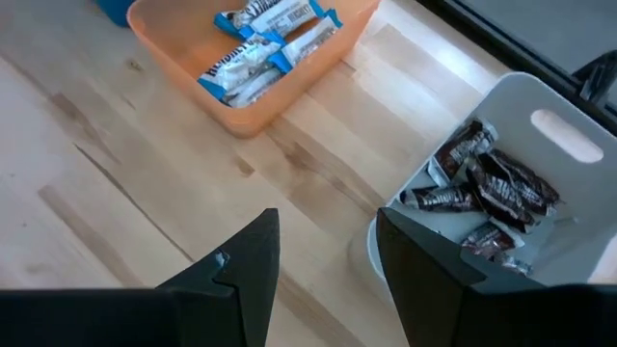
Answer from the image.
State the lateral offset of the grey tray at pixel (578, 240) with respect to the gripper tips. Right 8.0 inches
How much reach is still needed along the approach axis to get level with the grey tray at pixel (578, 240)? About 4.5 inches
